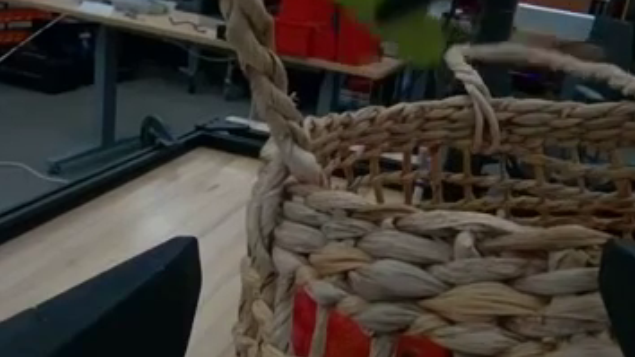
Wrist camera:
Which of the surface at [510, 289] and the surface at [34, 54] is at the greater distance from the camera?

surface at [34, 54]

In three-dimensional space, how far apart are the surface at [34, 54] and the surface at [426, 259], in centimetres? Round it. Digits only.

431

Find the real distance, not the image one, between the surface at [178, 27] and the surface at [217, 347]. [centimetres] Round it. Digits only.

217

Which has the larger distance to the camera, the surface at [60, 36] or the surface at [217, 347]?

surface at [60, 36]

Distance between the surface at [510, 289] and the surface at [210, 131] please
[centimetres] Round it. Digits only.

73

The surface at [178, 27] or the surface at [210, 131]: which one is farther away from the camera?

surface at [178, 27]

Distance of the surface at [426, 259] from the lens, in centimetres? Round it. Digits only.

15

